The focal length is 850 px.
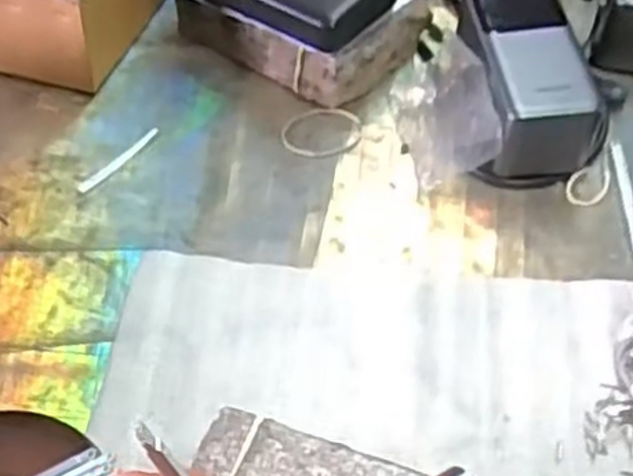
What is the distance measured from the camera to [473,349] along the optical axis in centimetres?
46.3

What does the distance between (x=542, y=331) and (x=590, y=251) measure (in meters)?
0.072

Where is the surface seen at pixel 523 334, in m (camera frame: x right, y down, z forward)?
(0.106, 0.052, 0.475)

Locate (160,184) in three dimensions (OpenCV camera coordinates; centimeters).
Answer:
(-9.9, -3.4, 54.3)

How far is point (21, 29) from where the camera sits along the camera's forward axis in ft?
1.868

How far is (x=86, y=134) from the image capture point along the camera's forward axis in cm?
57.1

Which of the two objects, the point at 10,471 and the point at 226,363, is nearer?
the point at 10,471

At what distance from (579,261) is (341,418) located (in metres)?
0.174

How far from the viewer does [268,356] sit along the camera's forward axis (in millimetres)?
455

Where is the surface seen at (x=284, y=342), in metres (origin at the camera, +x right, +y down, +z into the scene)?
(-0.017, 0.057, 0.462)

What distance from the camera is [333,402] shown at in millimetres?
438

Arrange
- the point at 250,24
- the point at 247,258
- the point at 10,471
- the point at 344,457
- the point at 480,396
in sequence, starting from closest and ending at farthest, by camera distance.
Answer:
1. the point at 344,457
2. the point at 10,471
3. the point at 480,396
4. the point at 247,258
5. the point at 250,24

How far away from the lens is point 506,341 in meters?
0.470

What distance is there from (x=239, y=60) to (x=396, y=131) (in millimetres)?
128

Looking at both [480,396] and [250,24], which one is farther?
[250,24]

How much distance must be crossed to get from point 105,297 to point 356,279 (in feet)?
0.465

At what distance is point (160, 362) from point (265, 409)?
61 millimetres

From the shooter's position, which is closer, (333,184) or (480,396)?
(480,396)

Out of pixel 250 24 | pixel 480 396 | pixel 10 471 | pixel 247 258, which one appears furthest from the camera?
pixel 250 24

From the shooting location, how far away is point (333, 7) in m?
0.559

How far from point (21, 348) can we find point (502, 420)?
255 millimetres

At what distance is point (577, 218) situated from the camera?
1.778 feet

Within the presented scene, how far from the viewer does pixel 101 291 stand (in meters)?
0.476
